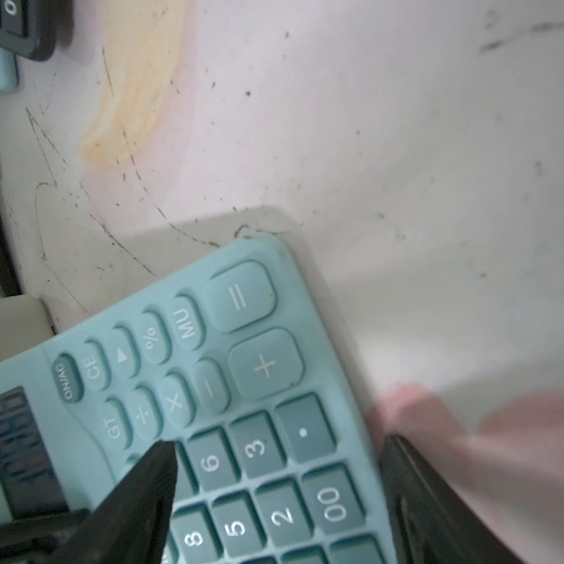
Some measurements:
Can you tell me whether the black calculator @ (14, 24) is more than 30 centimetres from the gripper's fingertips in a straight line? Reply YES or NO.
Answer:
NO
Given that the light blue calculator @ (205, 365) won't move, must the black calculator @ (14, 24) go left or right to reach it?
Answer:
right
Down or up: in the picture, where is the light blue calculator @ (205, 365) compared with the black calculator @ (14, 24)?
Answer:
down
